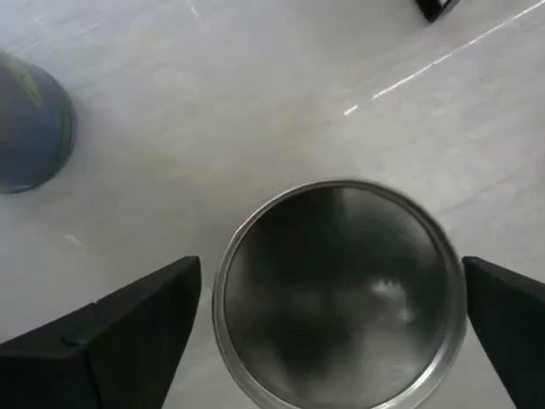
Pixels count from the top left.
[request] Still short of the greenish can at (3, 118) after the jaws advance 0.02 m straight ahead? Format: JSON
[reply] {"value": true}
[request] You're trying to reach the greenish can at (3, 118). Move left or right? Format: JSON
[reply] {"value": "left"}
